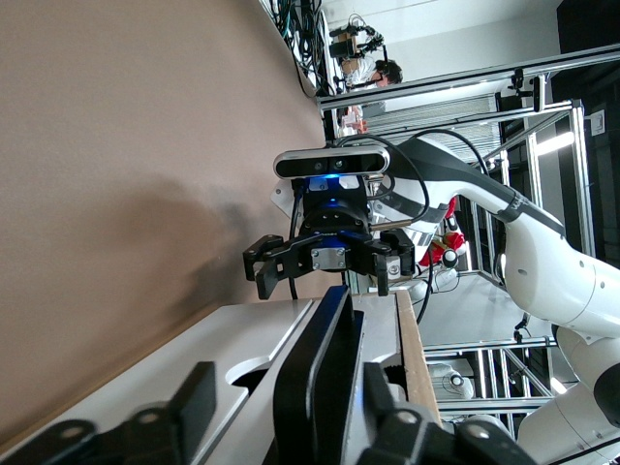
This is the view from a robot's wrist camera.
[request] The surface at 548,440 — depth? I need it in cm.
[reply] Around 60.3 cm.
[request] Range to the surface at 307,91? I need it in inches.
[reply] It's 46.7 in away.
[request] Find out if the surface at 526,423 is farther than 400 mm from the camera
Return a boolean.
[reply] true
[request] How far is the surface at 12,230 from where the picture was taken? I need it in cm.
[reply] Somewhere near 20.2 cm.
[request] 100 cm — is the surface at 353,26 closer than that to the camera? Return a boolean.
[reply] false
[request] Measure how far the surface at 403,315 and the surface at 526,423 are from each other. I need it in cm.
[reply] The distance is about 56.2 cm.
